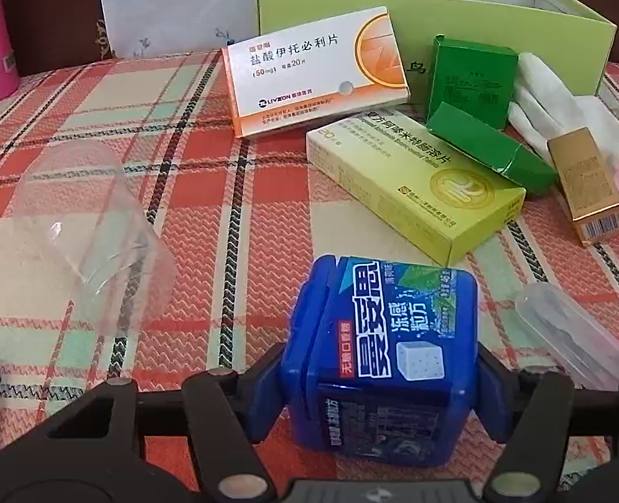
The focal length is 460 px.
Q1. which one is more distant point (425, 254) or point (314, 10)
A) point (425, 254)
B) point (314, 10)
A1. B

Q2. which one is more distant point (54, 254) or point (403, 117)
A) point (403, 117)
B) point (54, 254)
A2. A

Q3. which one is more distant point (61, 218) or point (559, 401)
A) point (559, 401)
B) point (61, 218)
A3. B

Q4. Would you say point (137, 9) sits under 900 mm away from the camera?
A) Yes
B) No
A4. A

